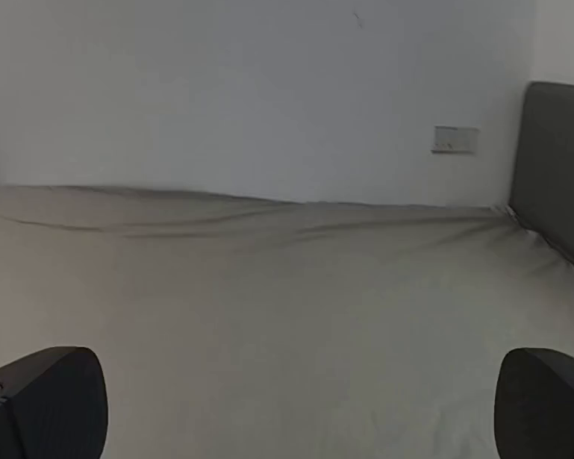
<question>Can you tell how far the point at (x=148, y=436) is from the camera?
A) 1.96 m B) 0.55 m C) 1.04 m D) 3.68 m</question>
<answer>B) 0.55 m</answer>
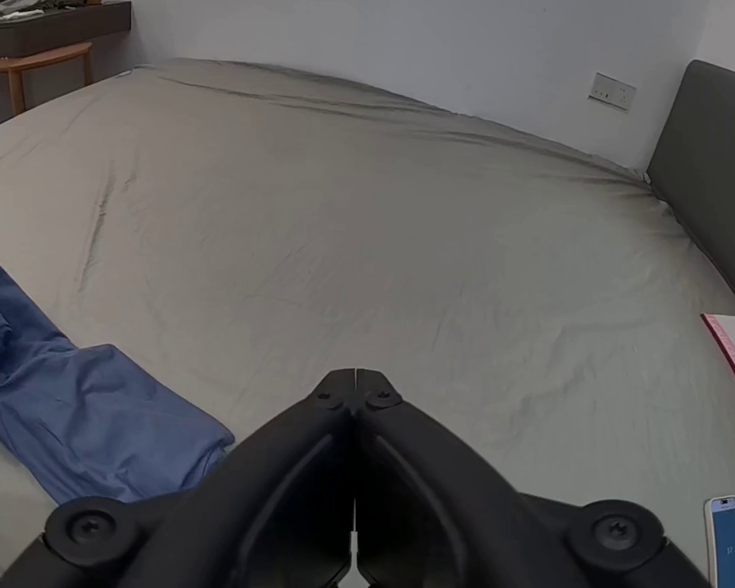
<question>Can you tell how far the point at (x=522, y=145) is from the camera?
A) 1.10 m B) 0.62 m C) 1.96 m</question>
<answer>A) 1.10 m</answer>
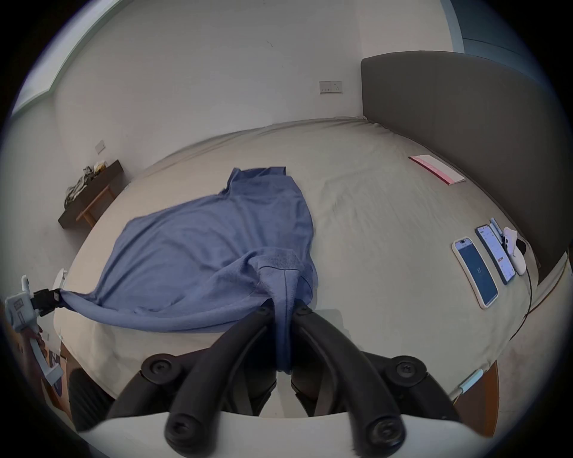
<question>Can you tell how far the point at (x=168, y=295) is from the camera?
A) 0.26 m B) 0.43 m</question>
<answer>A) 0.26 m</answer>
